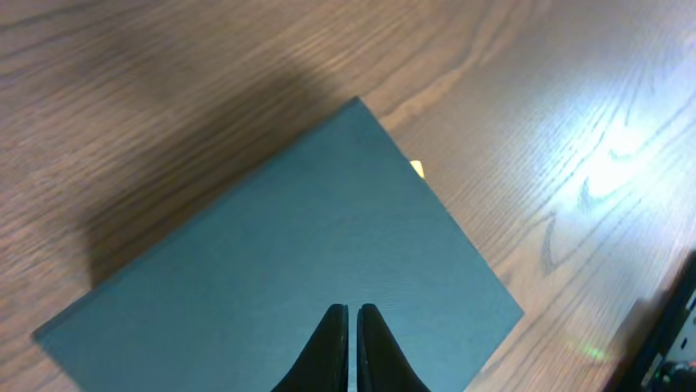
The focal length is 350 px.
please estimate depth for the point at x=425, y=297
[centimeters] Round it. 22 cm.
Given the point at x=24, y=363 and the point at x=588, y=32, return the one farther from the camera. The point at x=588, y=32.
Judging from the image, how far is the point at x=419, y=200 from the point at x=588, y=32? [centimeters] Round it. 37 cm.
